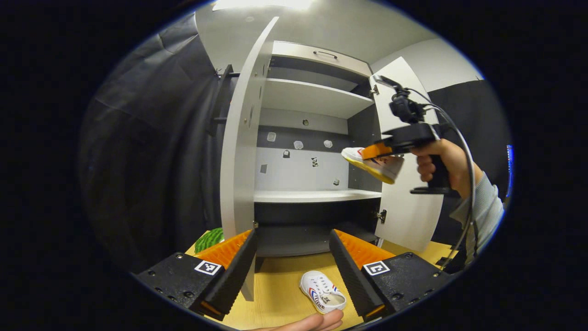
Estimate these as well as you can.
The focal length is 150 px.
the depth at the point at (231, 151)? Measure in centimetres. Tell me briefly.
About 14.1 cm.
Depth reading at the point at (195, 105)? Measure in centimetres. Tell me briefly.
I'd say 72.0 cm.
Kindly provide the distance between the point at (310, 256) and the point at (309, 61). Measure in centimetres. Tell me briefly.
roughly 96.2 cm
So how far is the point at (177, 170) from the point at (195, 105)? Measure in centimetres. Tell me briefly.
Just about 48.7 cm.
